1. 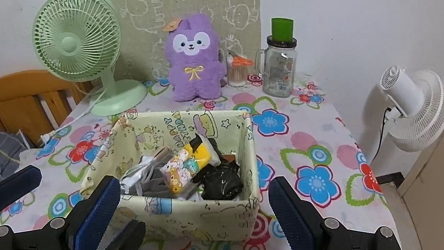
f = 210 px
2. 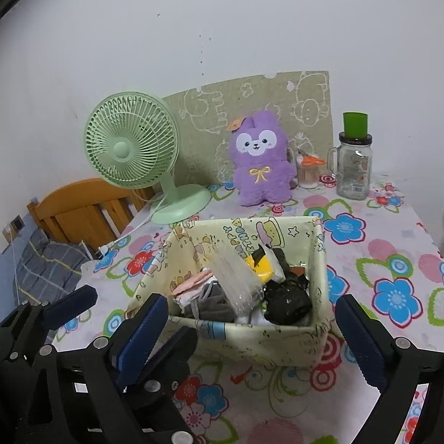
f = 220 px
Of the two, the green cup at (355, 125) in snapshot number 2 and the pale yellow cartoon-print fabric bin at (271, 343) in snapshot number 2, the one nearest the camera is the pale yellow cartoon-print fabric bin.
